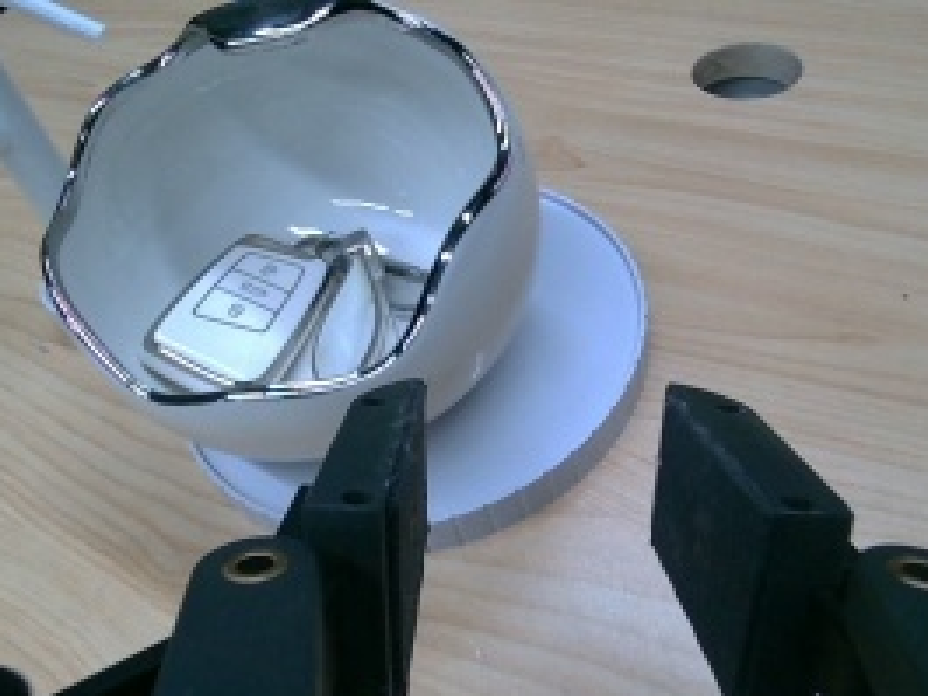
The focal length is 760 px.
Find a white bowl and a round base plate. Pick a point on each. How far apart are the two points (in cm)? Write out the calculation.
White bowl: pixel (316, 120), depth ≈ 24.4 cm
Round base plate: pixel (527, 431), depth ≈ 23.4 cm
Gap in the image plane ≈ 12.0 cm
Depth gap = 24.4 − 23.4 = 1.0 cm
Straight-line distance = √(gap in the image plane² + depth gap²) = √(12.0² + 1.0²) = 12.0 cm
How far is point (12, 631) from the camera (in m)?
0.24
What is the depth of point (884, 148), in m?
0.31
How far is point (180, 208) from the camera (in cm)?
24.8
